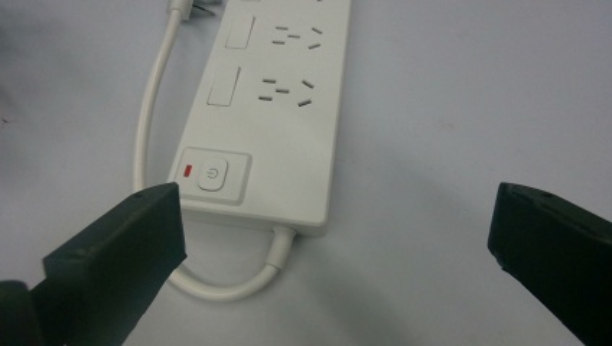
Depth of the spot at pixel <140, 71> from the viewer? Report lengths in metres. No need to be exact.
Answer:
0.22 m.
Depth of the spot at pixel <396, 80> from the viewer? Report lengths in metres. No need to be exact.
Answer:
0.22 m.
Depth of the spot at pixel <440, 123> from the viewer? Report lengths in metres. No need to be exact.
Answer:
0.20 m.
